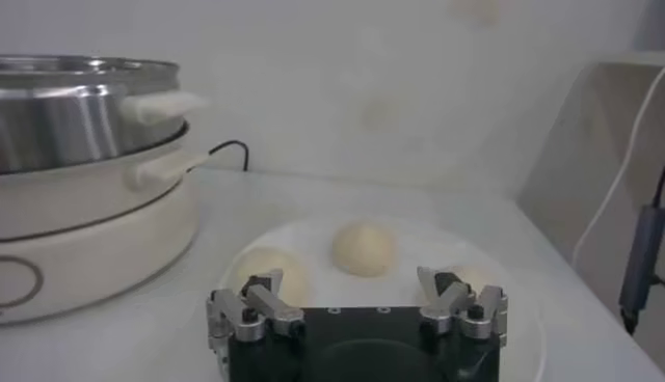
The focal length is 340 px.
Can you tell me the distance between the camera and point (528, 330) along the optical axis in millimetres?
329

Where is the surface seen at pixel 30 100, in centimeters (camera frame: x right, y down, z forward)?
(-22.1, -7.1, 24.6)

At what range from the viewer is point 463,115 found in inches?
23.82

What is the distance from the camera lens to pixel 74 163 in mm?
272

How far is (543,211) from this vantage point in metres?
0.67

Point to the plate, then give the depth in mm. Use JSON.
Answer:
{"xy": [526, 344], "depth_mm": 310}

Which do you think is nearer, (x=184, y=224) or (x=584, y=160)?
(x=184, y=224)

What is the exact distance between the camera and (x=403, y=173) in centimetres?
65.6

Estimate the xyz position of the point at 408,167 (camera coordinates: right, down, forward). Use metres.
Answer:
(0.140, -0.057, 0.650)

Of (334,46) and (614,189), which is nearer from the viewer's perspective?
(334,46)

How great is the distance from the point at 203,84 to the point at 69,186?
1.260 feet

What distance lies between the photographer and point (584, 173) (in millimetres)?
634

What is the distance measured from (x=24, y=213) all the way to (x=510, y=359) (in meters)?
0.42

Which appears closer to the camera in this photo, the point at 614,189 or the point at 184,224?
the point at 184,224

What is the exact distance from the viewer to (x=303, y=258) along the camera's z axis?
0.44 m

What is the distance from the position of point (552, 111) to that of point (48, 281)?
731 mm

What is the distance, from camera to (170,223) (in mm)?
375

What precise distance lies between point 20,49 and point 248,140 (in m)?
0.45
